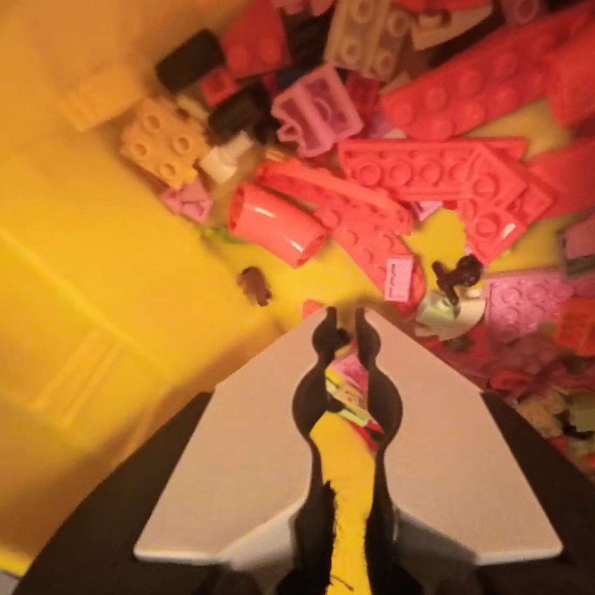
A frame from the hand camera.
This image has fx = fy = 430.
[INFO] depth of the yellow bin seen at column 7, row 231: 10 cm.
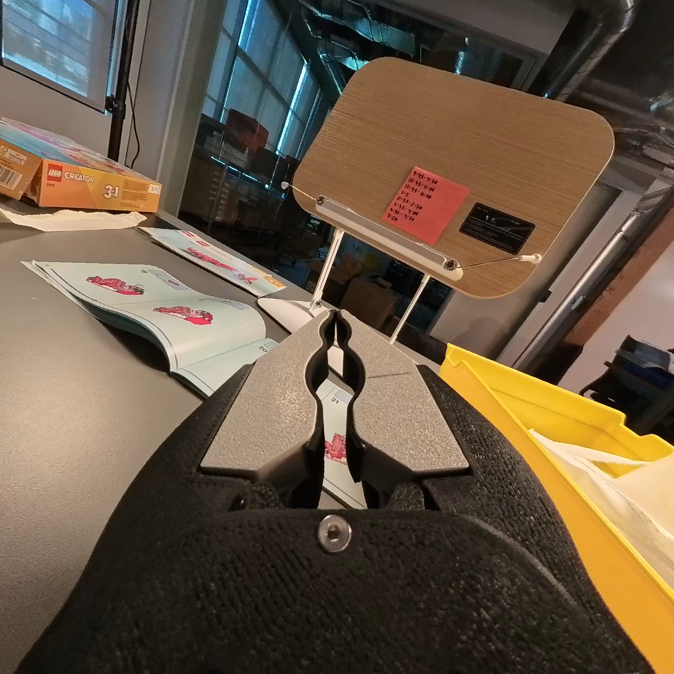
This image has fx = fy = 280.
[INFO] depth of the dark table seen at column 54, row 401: 16 cm.
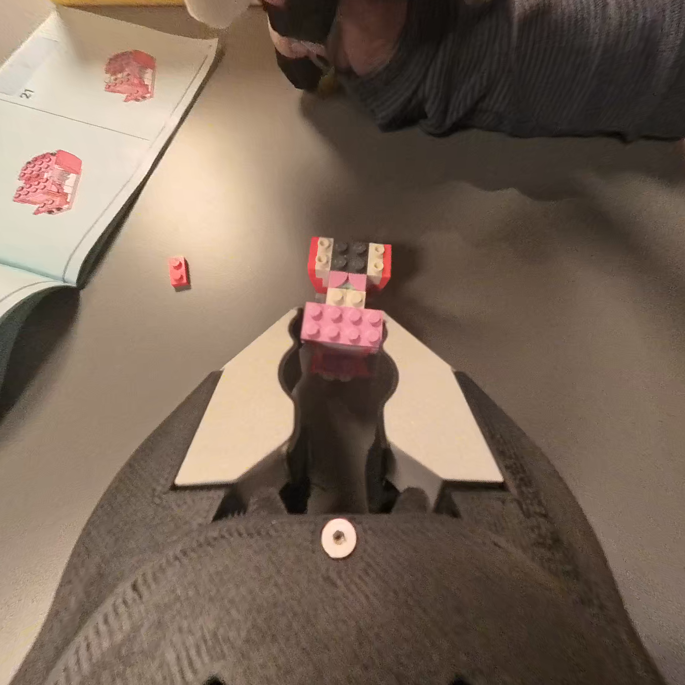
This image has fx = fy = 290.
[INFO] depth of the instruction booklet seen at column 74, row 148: 17 cm.
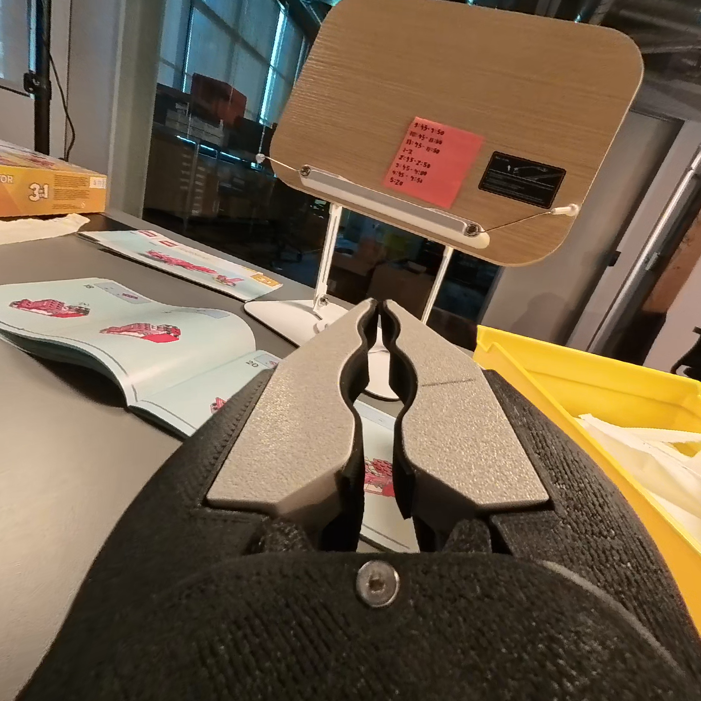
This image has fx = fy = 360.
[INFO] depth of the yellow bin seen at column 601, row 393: 28 cm.
